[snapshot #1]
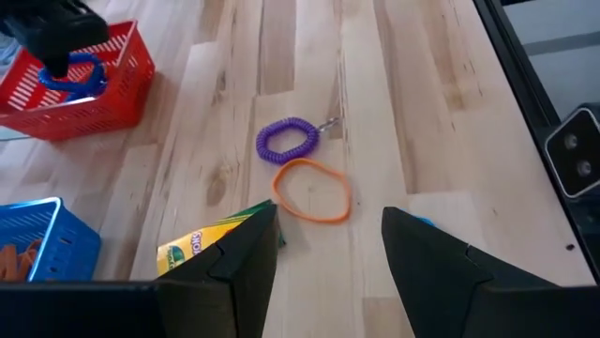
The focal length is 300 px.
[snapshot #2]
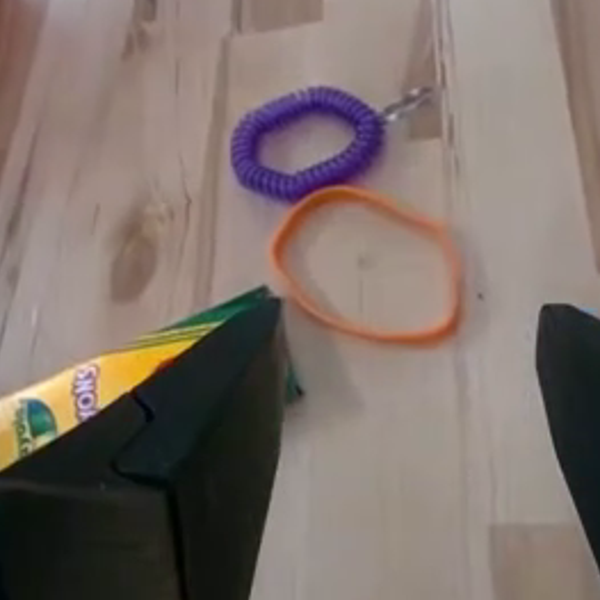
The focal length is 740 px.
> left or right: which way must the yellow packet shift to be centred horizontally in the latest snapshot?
right
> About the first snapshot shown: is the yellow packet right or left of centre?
left
